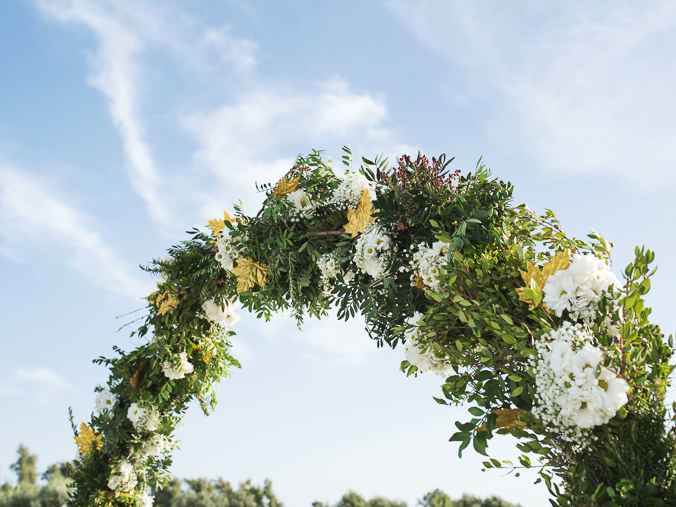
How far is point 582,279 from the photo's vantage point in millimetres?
1700

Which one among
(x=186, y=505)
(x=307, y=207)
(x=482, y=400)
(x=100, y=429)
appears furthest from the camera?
(x=186, y=505)

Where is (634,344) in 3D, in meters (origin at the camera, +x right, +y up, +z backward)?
(1.08, -0.33, -1.63)

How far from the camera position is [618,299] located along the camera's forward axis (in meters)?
1.66

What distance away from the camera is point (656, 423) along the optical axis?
1466 mm

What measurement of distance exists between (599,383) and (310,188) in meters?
1.89

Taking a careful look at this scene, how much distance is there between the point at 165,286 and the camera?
361 centimetres

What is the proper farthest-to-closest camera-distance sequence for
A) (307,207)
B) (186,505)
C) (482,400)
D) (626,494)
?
(186,505) > (307,207) > (482,400) > (626,494)

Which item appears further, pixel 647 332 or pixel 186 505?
pixel 186 505

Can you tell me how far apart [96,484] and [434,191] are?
144 inches

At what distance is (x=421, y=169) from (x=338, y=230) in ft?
2.09

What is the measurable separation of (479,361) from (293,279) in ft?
4.33

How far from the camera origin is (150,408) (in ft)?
12.7

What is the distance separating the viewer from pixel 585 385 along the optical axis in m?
1.48

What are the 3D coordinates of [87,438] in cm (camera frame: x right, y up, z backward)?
(-212, -157, -392)

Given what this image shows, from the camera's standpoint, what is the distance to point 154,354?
3.89m

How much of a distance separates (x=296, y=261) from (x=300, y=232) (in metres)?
0.18

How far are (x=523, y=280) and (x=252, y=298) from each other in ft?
5.77

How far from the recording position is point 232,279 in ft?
10.1

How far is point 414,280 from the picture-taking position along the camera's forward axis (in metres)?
2.27

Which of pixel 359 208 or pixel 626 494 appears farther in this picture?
pixel 359 208

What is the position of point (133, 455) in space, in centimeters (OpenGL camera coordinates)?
(-173, -171, -392)

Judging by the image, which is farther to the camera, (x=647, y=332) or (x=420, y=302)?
(x=420, y=302)
